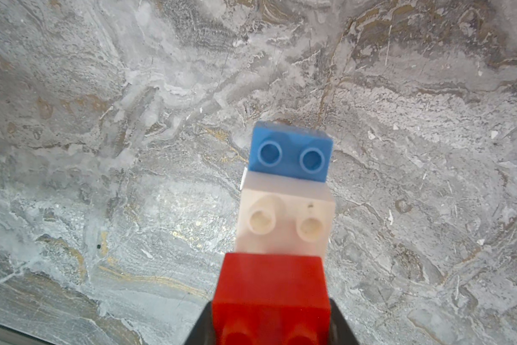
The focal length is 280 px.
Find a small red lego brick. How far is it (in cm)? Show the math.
Location: (269, 302)
Edges: (213, 325), (328, 330)
Size in the image = √((328 - 213)² + (330 - 325)²) = 115 px
Real size ≈ 3.1 cm
Depth = focal length · real size / size in the image = 280 · 3.1 / 115 = 7.5 cm
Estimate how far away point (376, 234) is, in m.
0.245
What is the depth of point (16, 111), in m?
0.227
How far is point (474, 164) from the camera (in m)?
0.230
